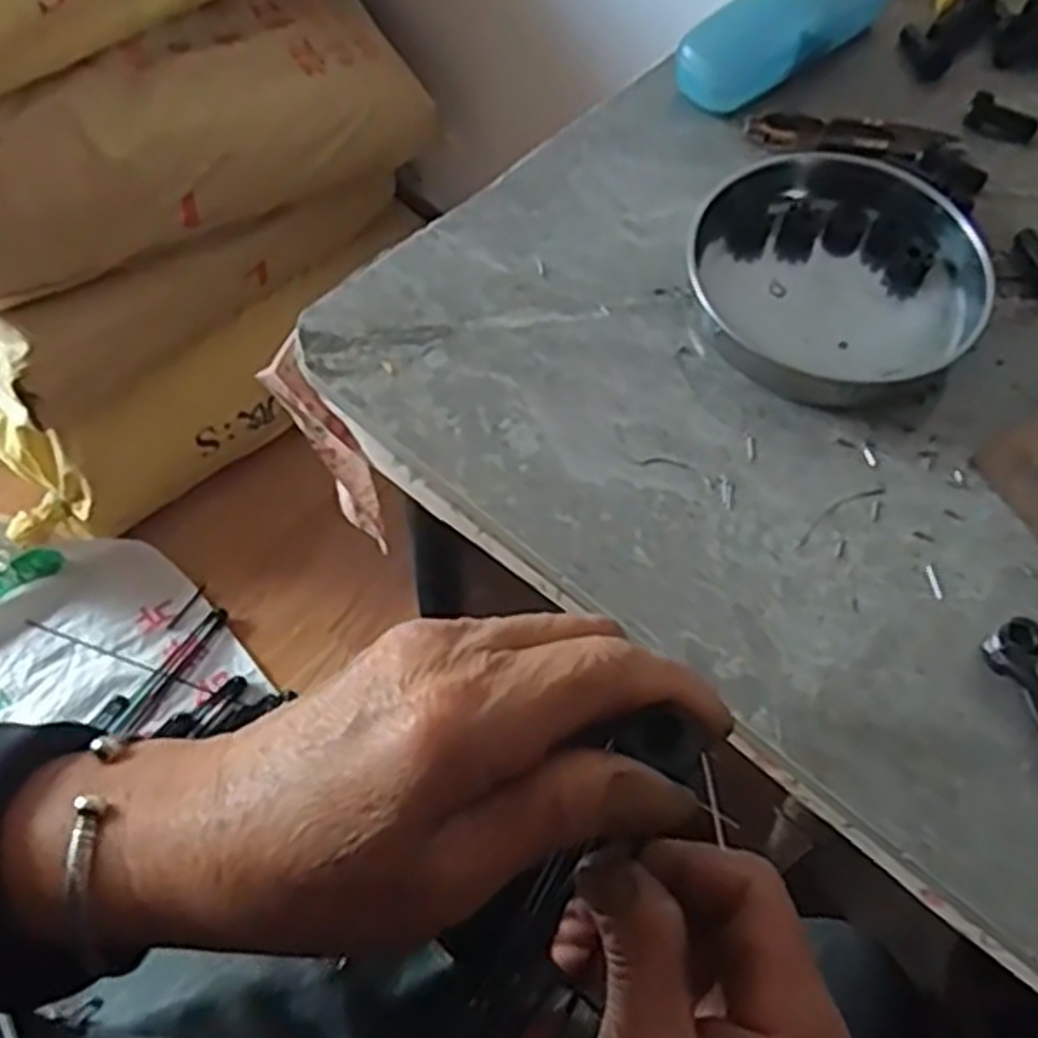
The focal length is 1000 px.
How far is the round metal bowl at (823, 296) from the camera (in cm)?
47.4
